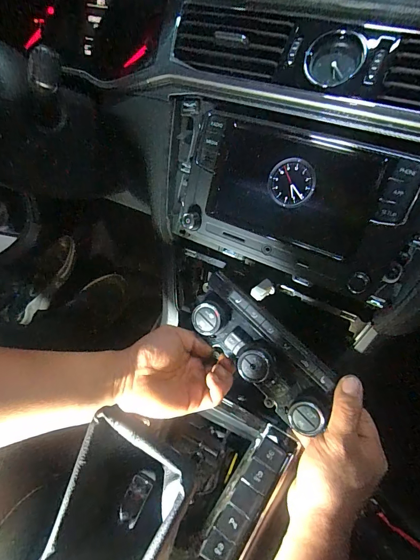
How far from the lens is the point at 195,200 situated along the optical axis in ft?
1.174

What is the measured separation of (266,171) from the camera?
32.4cm

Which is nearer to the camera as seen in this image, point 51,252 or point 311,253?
point 311,253

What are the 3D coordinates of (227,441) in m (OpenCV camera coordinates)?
(0.023, 0.211, 0.437)

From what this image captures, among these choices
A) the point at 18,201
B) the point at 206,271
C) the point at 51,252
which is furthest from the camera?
the point at 18,201

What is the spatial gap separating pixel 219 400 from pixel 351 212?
0.236 meters

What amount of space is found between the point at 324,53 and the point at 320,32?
0.017 meters

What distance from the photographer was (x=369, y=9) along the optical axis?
26.9cm

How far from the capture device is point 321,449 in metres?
0.301

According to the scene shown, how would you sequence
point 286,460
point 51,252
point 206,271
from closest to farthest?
point 286,460 → point 206,271 → point 51,252

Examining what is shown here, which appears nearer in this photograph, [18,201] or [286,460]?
[286,460]

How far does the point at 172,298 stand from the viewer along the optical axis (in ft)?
1.504

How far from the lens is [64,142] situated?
42.4 cm

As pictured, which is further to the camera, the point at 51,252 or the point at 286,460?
the point at 51,252

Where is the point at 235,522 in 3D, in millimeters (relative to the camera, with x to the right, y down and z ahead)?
(26, 245, 339)

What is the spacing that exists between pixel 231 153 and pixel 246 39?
102 millimetres

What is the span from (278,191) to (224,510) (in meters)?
0.329

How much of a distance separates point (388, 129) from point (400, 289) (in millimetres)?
138

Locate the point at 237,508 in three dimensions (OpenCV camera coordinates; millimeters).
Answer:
(29, 236, 346)

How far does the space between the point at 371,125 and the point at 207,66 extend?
0.551 feet

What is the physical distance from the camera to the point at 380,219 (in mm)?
282

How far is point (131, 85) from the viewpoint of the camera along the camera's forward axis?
1.246ft

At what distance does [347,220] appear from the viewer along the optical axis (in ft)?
0.964
